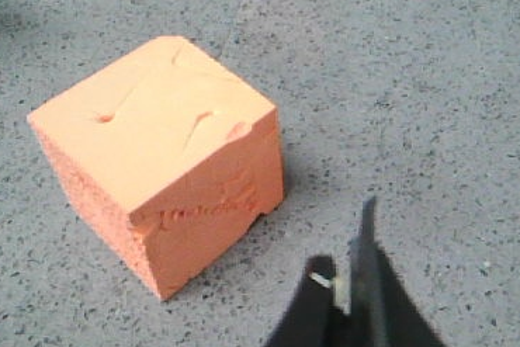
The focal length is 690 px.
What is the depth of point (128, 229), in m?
0.23
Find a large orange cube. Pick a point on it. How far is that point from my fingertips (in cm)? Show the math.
Where the fingertips would meet: pixel (353, 307), depth ≈ 11.7 cm
Large orange cube: pixel (160, 146), depth ≈ 23.1 cm
Ahead = object depth − fingertip depth = 23.1 − 11.7 = 11.4 cm
Right of the fingertips ≈ -6.1 cm
Down from the fingertips ≈ -2.2 cm
Total distance = √(ahead² + right² + down²) = √(11.4² + (-6.1)² + (-2.2)²) = 13.1 cm
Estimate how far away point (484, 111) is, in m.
0.32
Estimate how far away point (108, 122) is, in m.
0.24
